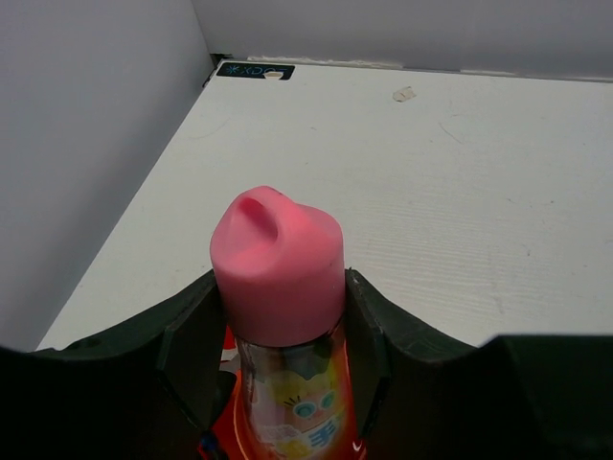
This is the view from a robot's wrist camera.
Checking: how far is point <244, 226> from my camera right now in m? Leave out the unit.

0.13

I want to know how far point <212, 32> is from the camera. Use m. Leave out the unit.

0.55

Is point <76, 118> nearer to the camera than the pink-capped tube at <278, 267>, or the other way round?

pink-capped tube at <278, 267>

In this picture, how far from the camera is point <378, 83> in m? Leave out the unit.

0.48

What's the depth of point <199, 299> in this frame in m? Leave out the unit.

0.11

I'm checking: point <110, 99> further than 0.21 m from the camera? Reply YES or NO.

YES

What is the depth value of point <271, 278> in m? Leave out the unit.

0.11

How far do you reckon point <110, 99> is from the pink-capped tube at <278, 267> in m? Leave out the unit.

0.40

